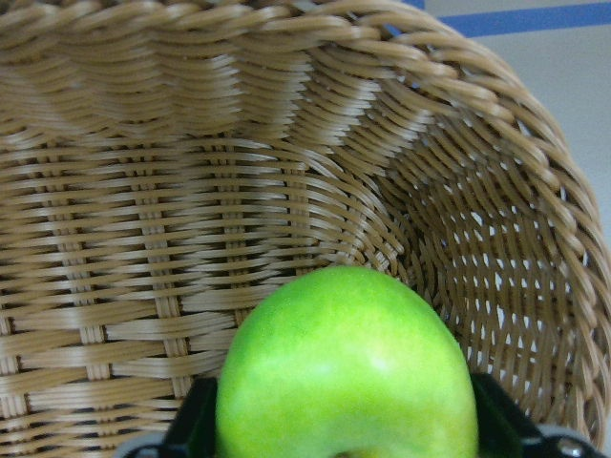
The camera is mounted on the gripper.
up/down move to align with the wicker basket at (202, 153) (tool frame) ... 8.6 cm up
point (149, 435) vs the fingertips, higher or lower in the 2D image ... Lower
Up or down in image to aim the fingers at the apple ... Up
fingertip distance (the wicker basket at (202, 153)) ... 10.4 cm
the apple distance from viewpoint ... 11.9 cm
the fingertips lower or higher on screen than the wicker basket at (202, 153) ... Lower
